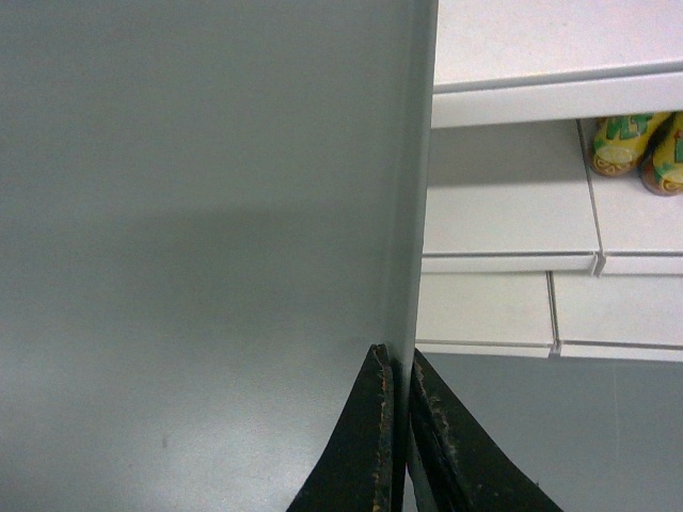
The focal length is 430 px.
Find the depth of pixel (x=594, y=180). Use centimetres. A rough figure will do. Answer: 58
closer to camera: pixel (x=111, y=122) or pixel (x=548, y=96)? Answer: pixel (x=111, y=122)
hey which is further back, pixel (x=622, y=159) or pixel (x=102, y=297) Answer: pixel (x=622, y=159)
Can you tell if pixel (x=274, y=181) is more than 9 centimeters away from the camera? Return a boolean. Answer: true
